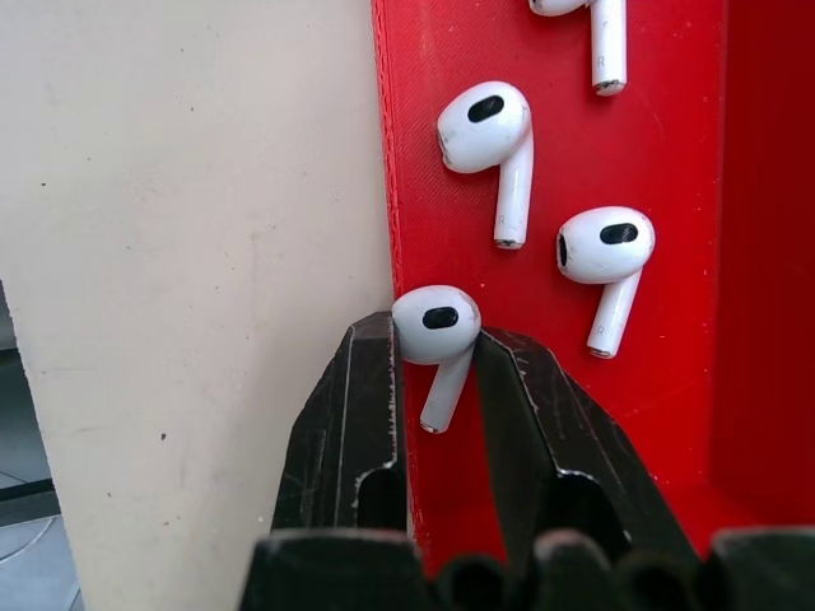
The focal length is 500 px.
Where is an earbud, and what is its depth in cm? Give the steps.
Position in the image: (485, 126)
Edge pixels: (446, 165), (531, 165)
Span in the image = 531 - 446 = 85 px
Physical span ~ 1.6 cm
Depth = focal length * physical span / span in the image = 500 * 1.6 / 85 = 9.4 cm
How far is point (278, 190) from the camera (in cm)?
10.2
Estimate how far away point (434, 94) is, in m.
0.097
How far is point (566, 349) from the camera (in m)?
0.108
